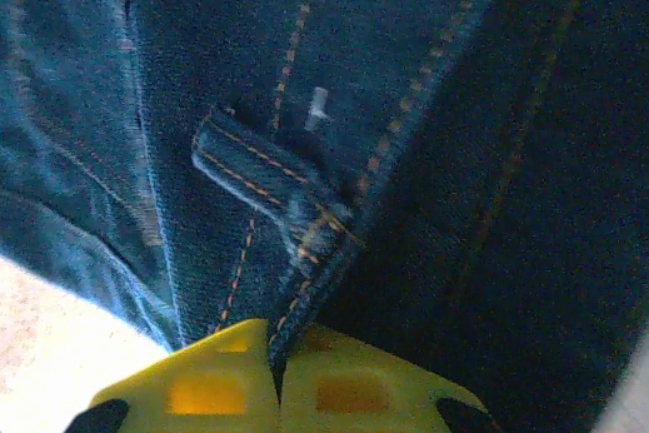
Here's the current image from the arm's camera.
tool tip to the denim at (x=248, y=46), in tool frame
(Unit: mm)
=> left 9 mm, then up 42 mm, then forward 66 mm
